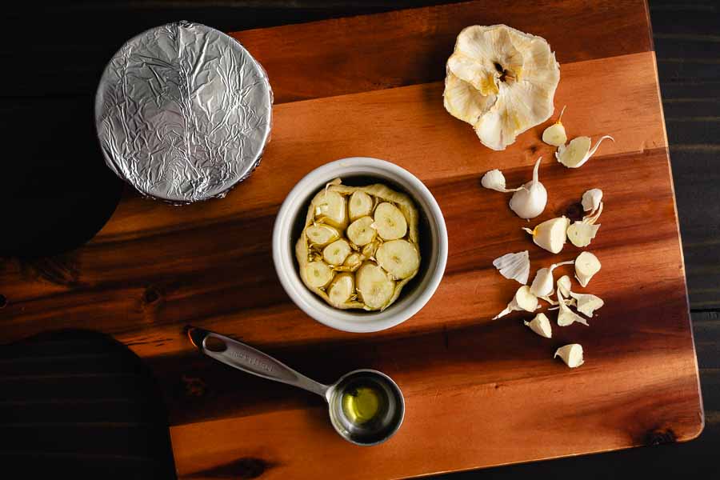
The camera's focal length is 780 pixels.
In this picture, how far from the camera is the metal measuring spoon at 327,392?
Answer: Around 39.6 centimeters.
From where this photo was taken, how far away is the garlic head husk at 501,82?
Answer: Its depth is about 40.3 centimeters.
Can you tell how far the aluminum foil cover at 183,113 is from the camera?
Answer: The camera is 40.2 centimeters from the aluminum foil cover at 183,113.
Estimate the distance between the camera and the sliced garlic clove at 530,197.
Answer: Somewhere near 39.6 centimeters.
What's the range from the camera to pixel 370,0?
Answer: Depth: 47.4 centimeters.
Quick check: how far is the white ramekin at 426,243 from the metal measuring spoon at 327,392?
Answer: I'd say 9.2 centimeters.
